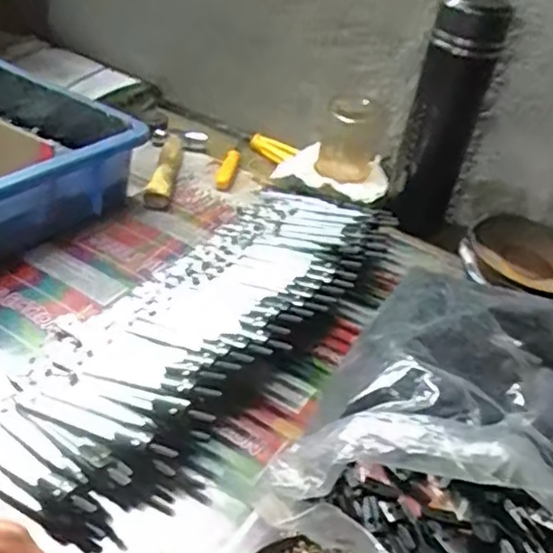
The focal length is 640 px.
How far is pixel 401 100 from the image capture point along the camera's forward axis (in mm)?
661

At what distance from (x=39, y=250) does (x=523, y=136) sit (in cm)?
46.4

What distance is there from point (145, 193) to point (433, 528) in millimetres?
404

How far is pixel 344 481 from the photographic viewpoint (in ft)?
1.293

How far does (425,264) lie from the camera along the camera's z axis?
24.28 inches

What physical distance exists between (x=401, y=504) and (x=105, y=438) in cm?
18.4

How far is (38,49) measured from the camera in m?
0.829

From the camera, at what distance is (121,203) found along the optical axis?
0.604 meters

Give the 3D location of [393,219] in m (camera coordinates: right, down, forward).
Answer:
(0.108, -0.052, 0.592)

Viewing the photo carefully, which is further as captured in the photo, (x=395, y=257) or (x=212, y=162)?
(x=212, y=162)

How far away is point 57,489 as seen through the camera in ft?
1.161

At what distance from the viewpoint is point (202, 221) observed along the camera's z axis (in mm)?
627

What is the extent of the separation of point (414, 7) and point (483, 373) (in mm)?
383

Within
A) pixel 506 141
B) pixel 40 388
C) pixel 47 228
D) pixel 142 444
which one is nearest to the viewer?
pixel 142 444

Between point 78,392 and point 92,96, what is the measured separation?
0.432m

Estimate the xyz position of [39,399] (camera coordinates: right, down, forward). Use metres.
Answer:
(-0.148, 0.077, 0.403)

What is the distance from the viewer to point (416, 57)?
647 mm

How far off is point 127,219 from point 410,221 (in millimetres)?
282

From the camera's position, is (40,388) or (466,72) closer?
(40,388)

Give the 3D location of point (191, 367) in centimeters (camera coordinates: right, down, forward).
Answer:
(-5.5, 5.9, 41.5)

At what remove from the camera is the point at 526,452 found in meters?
0.337

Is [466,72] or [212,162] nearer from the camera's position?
[466,72]

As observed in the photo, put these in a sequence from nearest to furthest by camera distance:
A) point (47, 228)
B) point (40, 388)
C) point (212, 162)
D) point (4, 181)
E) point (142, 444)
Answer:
point (142, 444) → point (40, 388) → point (4, 181) → point (47, 228) → point (212, 162)
